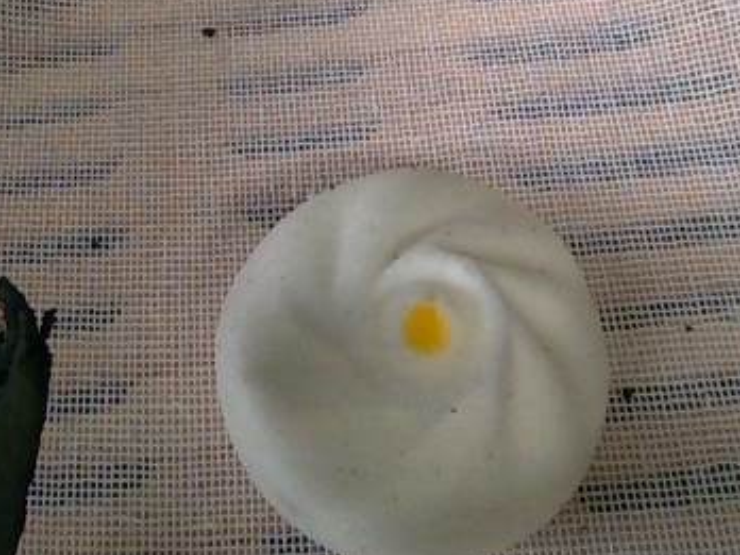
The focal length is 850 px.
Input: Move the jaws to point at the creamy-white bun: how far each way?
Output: Right: 0.003 meters, down: 0.004 meters
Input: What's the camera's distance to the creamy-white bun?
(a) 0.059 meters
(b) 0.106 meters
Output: b
